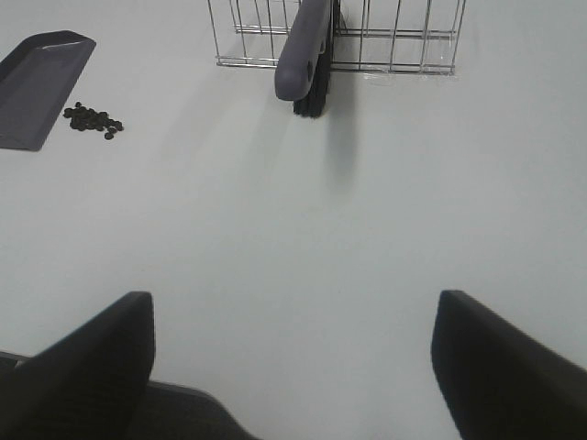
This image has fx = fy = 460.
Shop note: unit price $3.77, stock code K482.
What distance is the surface at column 284, row 402 from the camera at?

331 mm, roughly.

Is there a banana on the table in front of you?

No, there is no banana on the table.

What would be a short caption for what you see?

Dark items on a white table

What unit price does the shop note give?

The unit price is $3.77.

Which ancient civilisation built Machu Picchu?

Machu Picchu was built by the Inca.

I'm trying to tell which is farther from the camera, the brush seen at column 306, row 45 or the surface at column 100, row 189.

the surface at column 100, row 189

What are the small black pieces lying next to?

A dark grey tray-like dustpan

